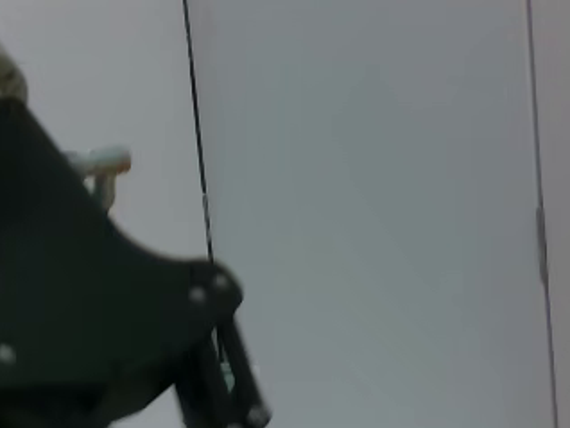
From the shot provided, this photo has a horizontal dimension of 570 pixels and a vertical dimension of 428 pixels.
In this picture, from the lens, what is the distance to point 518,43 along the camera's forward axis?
67.8 cm

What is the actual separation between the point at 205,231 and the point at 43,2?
25.0 cm

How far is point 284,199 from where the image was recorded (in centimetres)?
90.8

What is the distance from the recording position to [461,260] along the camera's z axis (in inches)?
29.15

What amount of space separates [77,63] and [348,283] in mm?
309

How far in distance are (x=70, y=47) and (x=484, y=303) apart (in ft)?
1.416

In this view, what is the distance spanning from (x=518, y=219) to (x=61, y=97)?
0.428 metres

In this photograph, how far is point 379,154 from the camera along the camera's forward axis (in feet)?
2.623

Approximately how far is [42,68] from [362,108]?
0.292 meters

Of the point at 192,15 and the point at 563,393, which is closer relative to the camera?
the point at 563,393

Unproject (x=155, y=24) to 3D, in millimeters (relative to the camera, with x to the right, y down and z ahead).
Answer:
(-117, -170, 980)

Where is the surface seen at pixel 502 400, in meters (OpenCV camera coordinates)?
(0.144, 0.124, 0.725)

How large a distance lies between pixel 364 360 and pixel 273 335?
126mm

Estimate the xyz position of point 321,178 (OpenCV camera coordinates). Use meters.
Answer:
(0.029, -0.028, 0.861)

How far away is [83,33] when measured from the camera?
0.944m

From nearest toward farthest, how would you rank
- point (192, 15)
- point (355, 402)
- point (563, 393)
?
point (563, 393), point (355, 402), point (192, 15)

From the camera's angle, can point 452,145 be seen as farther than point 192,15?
No

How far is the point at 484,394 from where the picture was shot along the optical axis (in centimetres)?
73.7

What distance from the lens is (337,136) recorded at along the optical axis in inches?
32.97

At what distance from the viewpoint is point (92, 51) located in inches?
37.31

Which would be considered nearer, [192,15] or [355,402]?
[355,402]

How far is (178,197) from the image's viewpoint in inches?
39.09

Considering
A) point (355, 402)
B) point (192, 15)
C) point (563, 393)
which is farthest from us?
point (192, 15)
